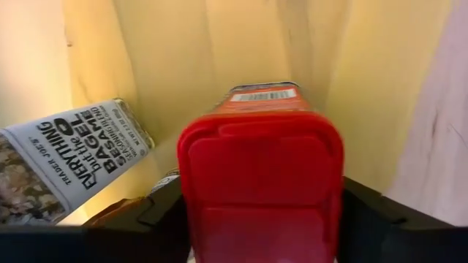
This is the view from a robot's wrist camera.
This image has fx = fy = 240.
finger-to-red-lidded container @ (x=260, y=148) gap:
0.048m
